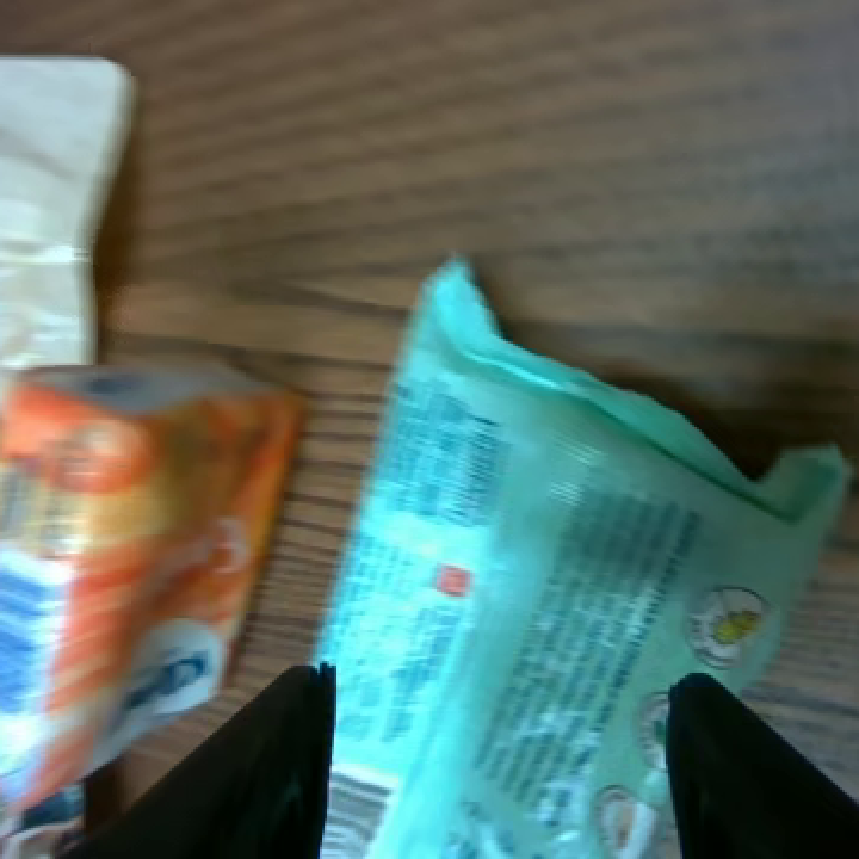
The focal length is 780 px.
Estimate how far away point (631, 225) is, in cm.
13.7
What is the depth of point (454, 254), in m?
0.149
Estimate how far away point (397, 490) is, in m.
0.130
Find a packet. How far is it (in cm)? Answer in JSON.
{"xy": [139, 452], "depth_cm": 12.1}
